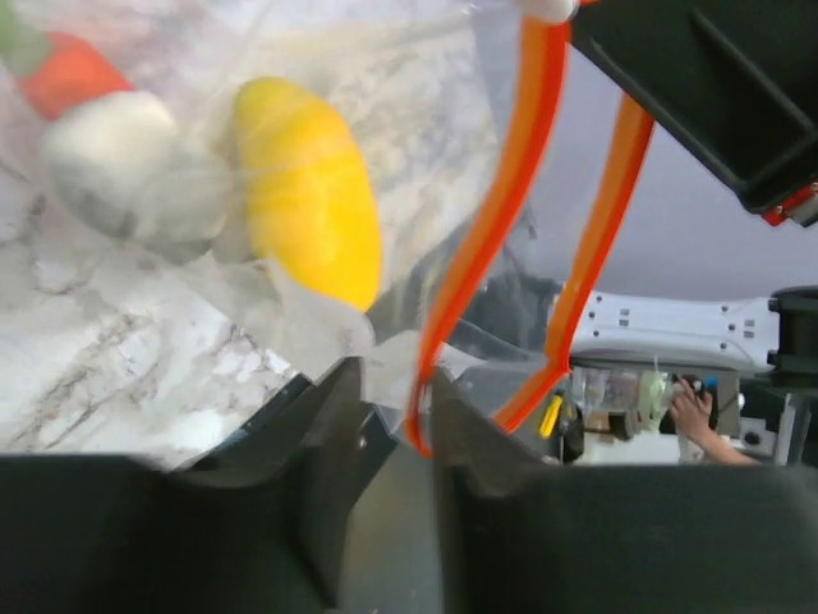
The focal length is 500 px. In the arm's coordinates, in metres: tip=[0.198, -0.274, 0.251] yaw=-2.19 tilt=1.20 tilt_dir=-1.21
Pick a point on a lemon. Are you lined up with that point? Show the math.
Lemon: pixel (307, 192)
Spot straight below the gripper: (64, 349)
Error right in the picture ~ 0.017 m
Error up in the picture ~ 0.066 m
Picture right, in the arm's axes = (cos(yaw), sin(yaw)) = (cos(-2.19), sin(-2.19)) = (-0.580, -0.814)
Picture up, in the arm's axes = (-sin(yaw), cos(yaw)) = (0.814, -0.580)
Move = error right * picture right + error up * picture up = 0.017 * (-0.580, -0.814) + 0.066 * (0.814, -0.580) = (0.044, -0.052) m
Target = tip + move = (0.198, -0.274) + (0.044, -0.052) = (0.242, -0.326) m
Length of the move = sqrt(0.044**2 + (-0.052)**2) = 0.068 m
Lined up (within 0.02 m)? 0.068 >= 0.02, so no
